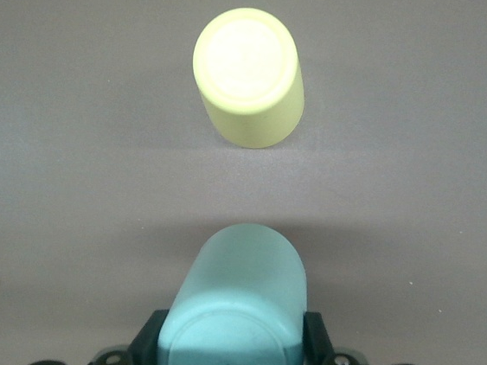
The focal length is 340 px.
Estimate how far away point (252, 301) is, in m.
0.12
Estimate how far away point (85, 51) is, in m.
0.26
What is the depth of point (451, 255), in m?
0.26
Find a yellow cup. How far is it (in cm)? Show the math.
Pixel: (245, 62)
Opposite edges: (200, 92), (299, 64)
Span in the image = √((299 − 200)² + (92 − 64)²) = 103 px
True span ≈ 5.5 cm
Depth = focal length × true span ÷ span in the image = 340 × 5.5 ÷ 103 = 18.2 cm
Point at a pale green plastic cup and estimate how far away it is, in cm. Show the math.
Pixel: (231, 355)
Opposite edges: (167, 318), (302, 318)
Span in the image = 302 − 167 = 135 px
True span ≈ 5.3 cm
Depth = focal length × true span ÷ span in the image = 340 × 5.3 ÷ 135 = 13.3 cm
